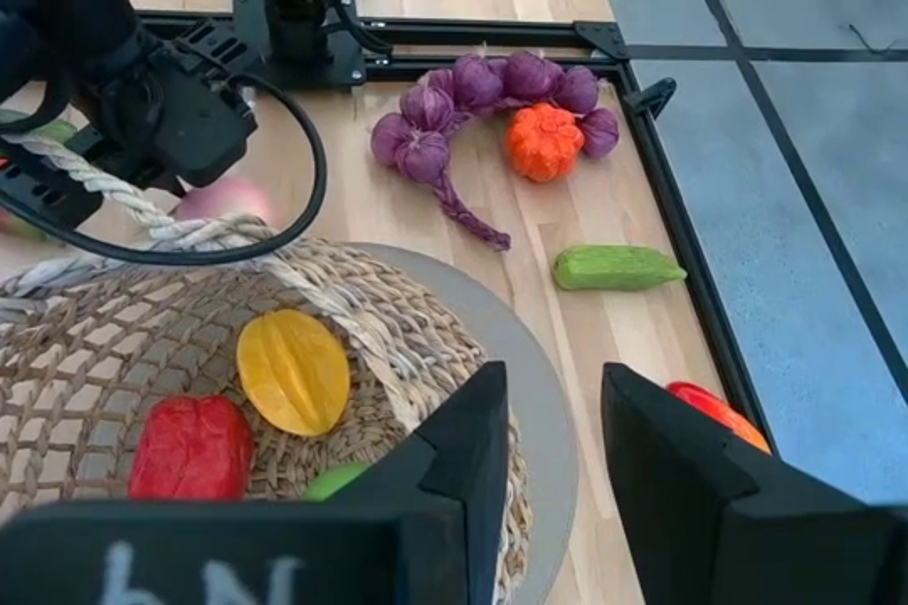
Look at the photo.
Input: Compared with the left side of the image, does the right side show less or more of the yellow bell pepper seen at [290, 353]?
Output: less
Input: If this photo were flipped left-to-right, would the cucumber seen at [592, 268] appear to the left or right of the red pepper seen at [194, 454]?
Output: left
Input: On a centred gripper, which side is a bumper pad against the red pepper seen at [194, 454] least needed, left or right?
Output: right
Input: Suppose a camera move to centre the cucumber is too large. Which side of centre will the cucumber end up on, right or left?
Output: left
